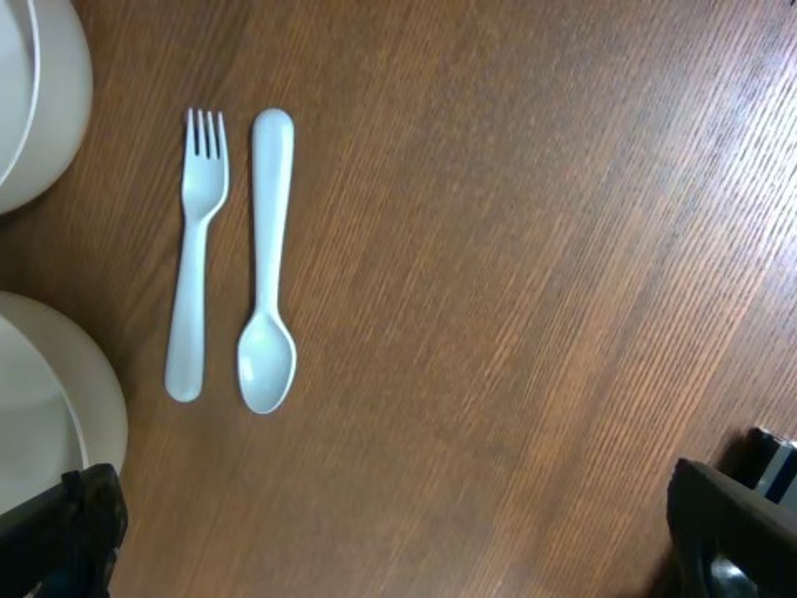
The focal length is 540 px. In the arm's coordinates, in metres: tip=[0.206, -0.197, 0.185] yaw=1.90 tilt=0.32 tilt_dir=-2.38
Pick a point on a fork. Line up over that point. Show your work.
Fork: pixel (205, 188)
Spot straight below the gripper: (433, 311)
Error right in the picture: about -0.124 m
Error up in the picture: about 0.064 m
Picture right, in the arm's axes = (cos(yaw), sin(yaw)) = (cos(1.90), sin(1.90)) = (-0.323, 0.946)
Picture up, in the arm's axes = (-sin(yaw), cos(yaw)) = (-0.946, -0.323)
Move = error right * picture right + error up * picture up = -0.124 * (-0.323, 0.946) + 0.064 * (-0.946, -0.323) = (-0.020, -0.138) m
Goal = tip + move = (0.206, -0.197) + (-0.020, -0.138) = (0.186, -0.335) m
Distance to move = sqrt((-0.020)^2 + (-0.138)^2) = 0.139 m
Lined up before the move (within 0.02 m)? 0.139 >= 0.02, so no
